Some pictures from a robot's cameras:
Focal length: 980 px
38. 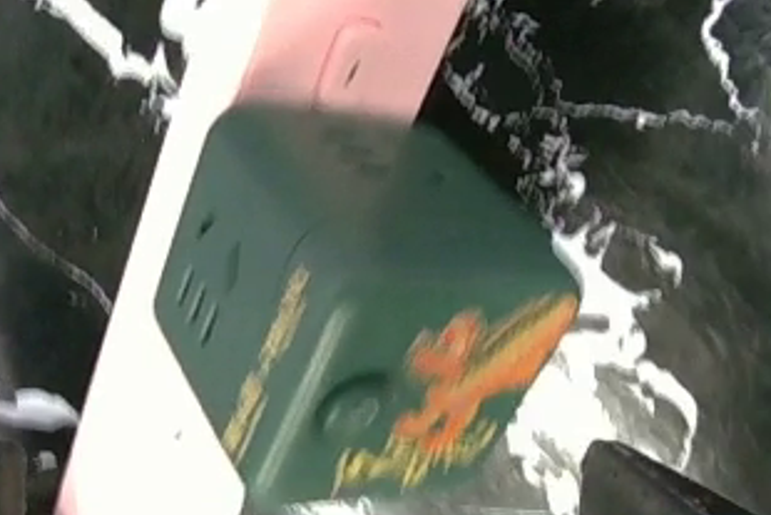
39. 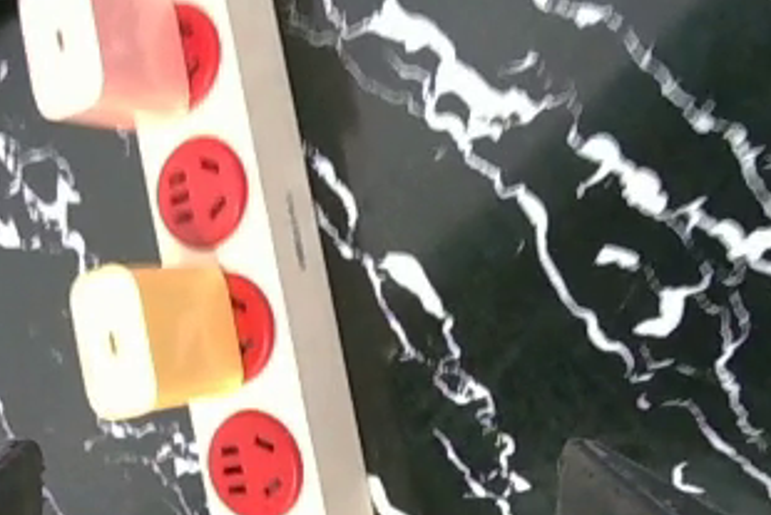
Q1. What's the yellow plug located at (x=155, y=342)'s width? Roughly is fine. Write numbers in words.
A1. Five centimetres.

